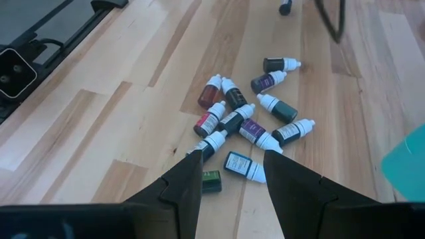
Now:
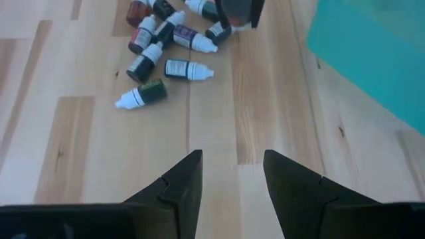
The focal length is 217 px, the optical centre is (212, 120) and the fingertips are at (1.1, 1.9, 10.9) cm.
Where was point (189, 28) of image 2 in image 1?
[257, 124]
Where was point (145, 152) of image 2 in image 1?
out of view
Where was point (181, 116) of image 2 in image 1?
[231, 213]
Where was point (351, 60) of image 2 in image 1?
out of view
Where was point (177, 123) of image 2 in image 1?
[225, 219]
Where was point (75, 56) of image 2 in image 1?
[140, 122]
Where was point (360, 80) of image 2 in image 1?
out of view
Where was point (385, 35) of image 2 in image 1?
out of view
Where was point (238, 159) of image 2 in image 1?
out of view
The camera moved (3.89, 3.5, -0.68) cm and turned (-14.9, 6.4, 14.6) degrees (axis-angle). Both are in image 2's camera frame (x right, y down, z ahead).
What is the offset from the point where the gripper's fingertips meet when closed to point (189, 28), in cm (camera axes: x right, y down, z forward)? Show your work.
In image 1: (257, 124)
Lens distortion: small
With the camera's turn undone = (257, 124) rotated by (14.9, -6.4, -14.6) degrees = (226, 59)
Disparity in x = 226 - 189 = 37 px
Pixels from centre = 226 - 212 = 14 px
Depth = (focal length × move right - pixels from centre × move ahead) / disparity = (217 × 3.89 - 14 × (-0.68)) / 37 = (844.13 - (-9.52)) / 37 = 853.65 / 37 = 23.1 cm
Right of the camera = (x - centre x) × depth / focal length = (189 - 212) × 23.1 / 217 = -2.4 cm
Down from the camera = (y - centre y) × depth / focal length = (28 - 120) × 23.1 / 217 = -9.8 cm
From the fingertips = (right, down, depth) - fingertips = (-2.4, -9.8, 23.1) - (1.1, 1.9, 10.9) = (-3.5, -11.7, 12.2) cm
If I closed now, would that point be between the fingertips? no
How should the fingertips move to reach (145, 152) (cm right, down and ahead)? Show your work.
In image 1: out of view, so can't triangulate
Depth ≈ 19.9 cm
Right of the camera ≈ -6.3 cm
Down from the camera ≈ 2.9 cm
From the fingertips = (right, down, depth) - fingertips = (-6.3, 2.9, 19.9) - (1.1, 1.9, 10.9) = (-7.4, 1.0, 9.0) cm
If I closed now, would that point be between the fingertips? no
